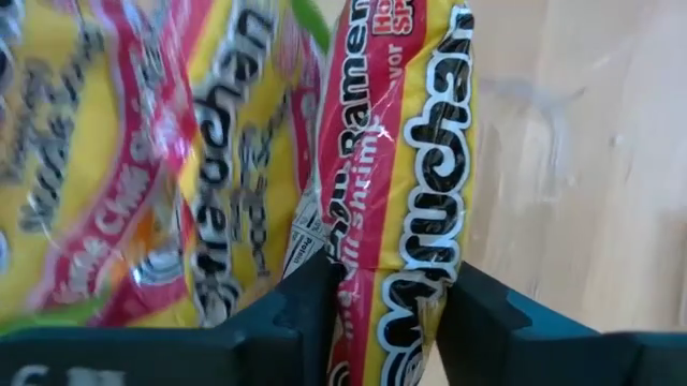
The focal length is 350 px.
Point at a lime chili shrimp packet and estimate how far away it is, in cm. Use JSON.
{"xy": [397, 128], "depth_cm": 8.1}
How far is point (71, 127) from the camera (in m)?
0.11
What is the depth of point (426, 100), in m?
0.08
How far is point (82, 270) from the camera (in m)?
0.12
